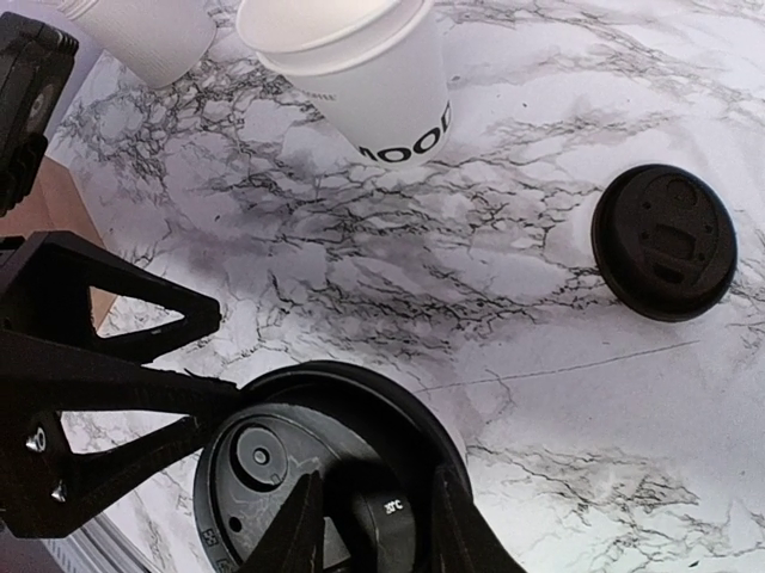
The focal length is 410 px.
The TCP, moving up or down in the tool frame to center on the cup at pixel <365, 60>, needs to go 102 mm up.
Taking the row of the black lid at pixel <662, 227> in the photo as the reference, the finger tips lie below it.
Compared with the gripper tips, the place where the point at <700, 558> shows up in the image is lower.
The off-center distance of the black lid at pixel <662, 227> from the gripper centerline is 148 mm to the right.
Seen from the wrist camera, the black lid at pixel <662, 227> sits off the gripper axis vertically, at 37 mm up.
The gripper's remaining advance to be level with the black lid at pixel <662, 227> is 107 mm.
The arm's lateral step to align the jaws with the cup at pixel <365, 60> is 4 mm to the left.
